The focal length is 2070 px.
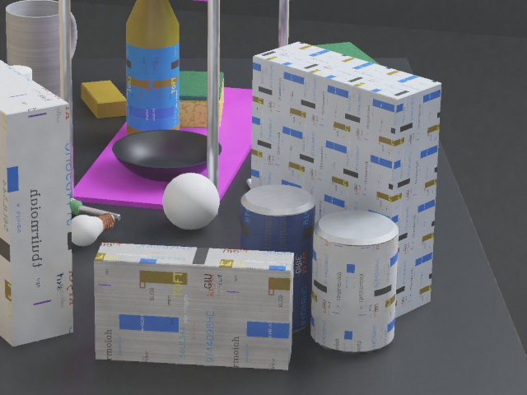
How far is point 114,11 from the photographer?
16.830 feet

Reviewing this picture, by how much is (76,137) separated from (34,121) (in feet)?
1.84

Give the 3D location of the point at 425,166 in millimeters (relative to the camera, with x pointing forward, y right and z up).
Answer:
(1852, 145, 28)

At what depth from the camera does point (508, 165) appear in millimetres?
4181

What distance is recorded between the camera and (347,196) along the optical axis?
1.86m

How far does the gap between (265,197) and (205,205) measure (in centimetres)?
22.2

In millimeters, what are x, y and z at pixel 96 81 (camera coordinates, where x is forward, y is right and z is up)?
(2426, -196, 136)

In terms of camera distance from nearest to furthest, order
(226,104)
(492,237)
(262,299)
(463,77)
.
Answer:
(262,299) < (226,104) < (492,237) < (463,77)

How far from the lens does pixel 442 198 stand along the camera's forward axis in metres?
2.16

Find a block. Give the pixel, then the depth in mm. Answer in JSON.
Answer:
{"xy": [104, 99], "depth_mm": 2367}

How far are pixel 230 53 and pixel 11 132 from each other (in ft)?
10.19

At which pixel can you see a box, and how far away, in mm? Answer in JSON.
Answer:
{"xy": [352, 146], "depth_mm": 1844}

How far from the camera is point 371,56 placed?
483.2 cm

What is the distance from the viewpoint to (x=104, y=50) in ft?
15.88

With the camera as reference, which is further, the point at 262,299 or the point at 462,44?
the point at 462,44

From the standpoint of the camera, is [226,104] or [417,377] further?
[226,104]

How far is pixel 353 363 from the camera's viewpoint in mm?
1796

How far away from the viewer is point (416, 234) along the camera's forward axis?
1870 mm

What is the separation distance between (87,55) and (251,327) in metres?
3.09
